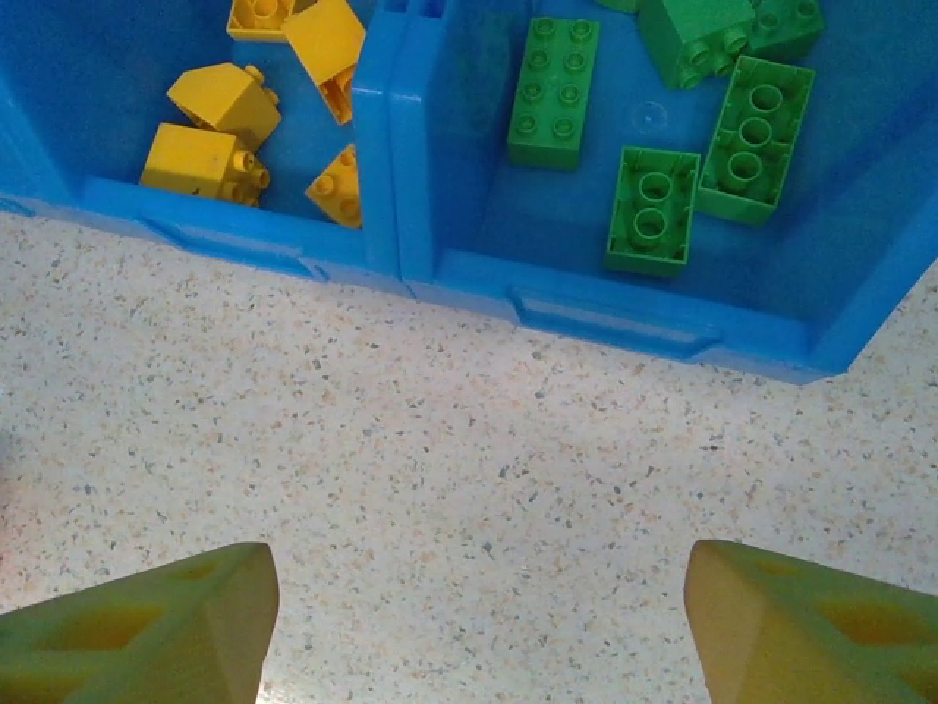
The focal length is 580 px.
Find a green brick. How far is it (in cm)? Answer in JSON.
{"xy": [548, 118], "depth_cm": 25.0}
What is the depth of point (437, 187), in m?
0.187
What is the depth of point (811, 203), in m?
0.207
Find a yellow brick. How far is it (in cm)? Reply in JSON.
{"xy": [327, 33], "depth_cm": 25.6}
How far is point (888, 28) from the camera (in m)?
0.177
